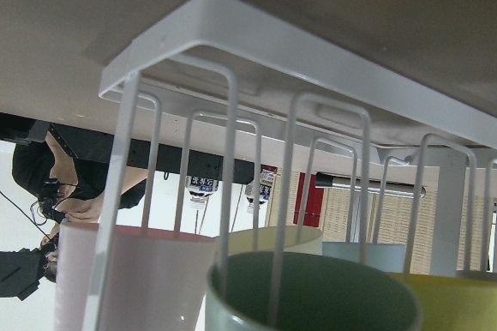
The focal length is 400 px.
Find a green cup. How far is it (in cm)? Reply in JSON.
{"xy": [345, 310], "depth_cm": 16.0}
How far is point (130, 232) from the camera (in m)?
0.17
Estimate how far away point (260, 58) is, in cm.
11.1
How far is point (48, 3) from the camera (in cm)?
13.0
